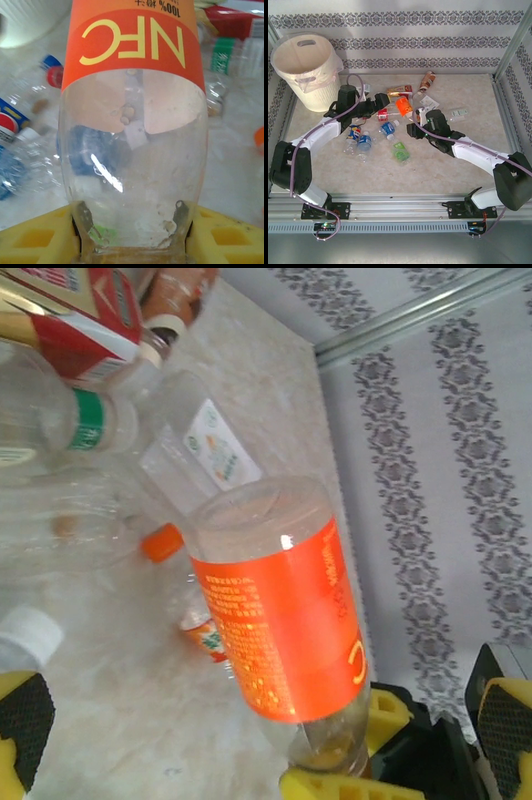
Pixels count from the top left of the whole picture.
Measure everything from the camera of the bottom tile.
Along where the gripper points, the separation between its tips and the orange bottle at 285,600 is 57 mm.
